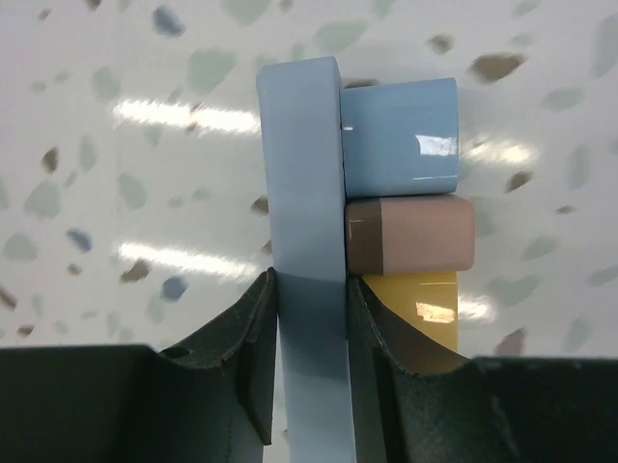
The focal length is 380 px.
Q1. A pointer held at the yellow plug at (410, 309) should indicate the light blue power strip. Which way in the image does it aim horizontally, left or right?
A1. Left.

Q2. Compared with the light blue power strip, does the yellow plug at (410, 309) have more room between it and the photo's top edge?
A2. Yes.

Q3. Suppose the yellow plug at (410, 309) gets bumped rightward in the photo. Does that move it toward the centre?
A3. No.

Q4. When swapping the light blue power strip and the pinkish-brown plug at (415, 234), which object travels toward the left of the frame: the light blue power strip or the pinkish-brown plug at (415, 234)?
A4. The pinkish-brown plug.

